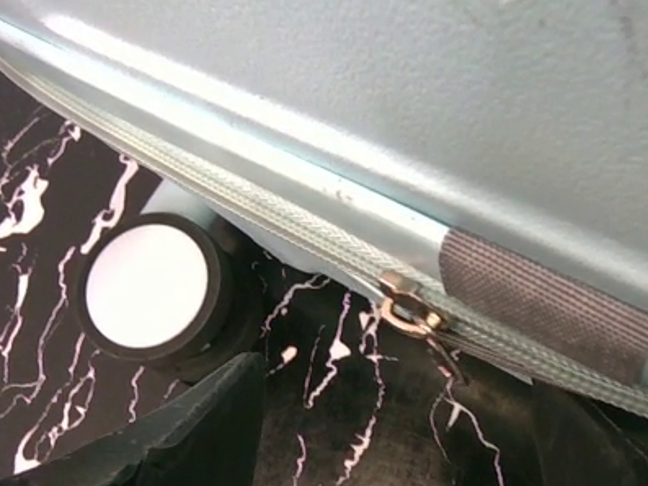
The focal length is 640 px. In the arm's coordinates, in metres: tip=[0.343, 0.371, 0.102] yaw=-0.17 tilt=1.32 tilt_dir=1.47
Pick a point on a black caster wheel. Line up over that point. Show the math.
Black caster wheel: pixel (165, 302)
Spot straight below the gripper: (465, 444)
Error right in the image ≈ -0.091 m
Error up in the image ≈ 0.042 m
Image right, in the arm's axes = (cos(yaw), sin(yaw)) = (cos(-0.17), sin(-0.17)) = (0.986, -0.169)
Image up, in the arm's axes = (-sin(yaw), cos(yaw)) = (0.169, 0.986)
Move = error right × image right + error up × image up = -0.091 × (0.986, -0.169) + 0.042 × (0.169, 0.986) = (-0.083, 0.057) m
Target = tip + move = (0.343, 0.371) + (-0.083, 0.057) = (0.260, 0.428) m
Distance to move = √((-0.083)² + 0.057²) = 0.101 m
Lined up already (within 0.02 m)? 0.101 ≥ 0.02, so no
